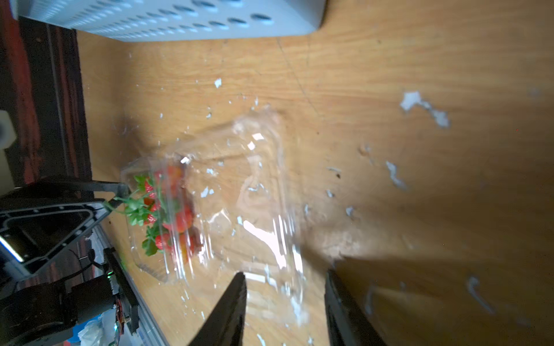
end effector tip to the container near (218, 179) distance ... 82 mm
